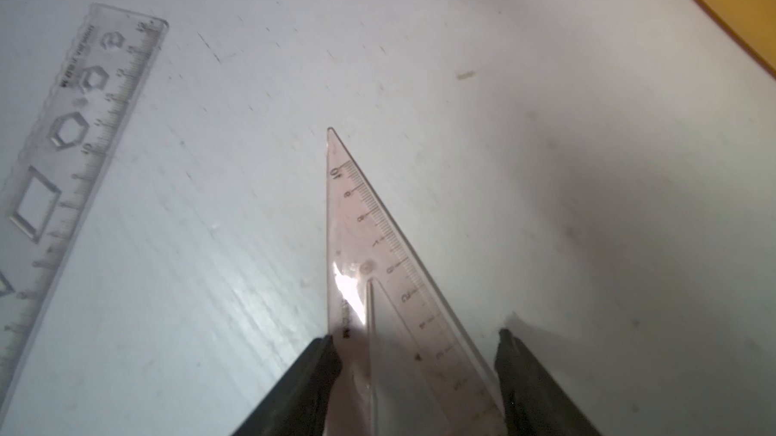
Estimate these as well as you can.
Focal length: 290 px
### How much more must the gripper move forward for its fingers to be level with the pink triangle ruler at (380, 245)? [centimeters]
2.0

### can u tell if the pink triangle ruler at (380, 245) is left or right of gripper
left

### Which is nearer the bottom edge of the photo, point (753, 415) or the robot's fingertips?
point (753, 415)

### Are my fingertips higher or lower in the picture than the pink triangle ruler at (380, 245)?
lower

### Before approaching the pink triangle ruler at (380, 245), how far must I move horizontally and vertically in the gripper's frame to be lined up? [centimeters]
1.2 left / 2.5 up

